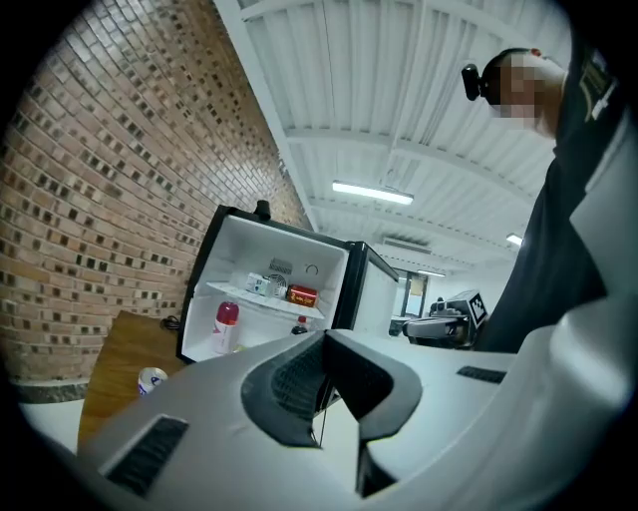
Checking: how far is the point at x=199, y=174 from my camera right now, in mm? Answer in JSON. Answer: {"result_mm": 821}
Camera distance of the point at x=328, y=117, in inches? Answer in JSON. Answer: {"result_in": 55.0}
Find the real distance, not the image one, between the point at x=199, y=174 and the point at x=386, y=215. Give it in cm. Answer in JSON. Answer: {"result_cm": 311.0}
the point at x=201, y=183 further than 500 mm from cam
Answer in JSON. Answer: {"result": true}
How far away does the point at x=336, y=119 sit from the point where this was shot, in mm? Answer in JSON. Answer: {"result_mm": 1401}
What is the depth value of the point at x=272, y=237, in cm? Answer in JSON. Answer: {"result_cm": 45.8}
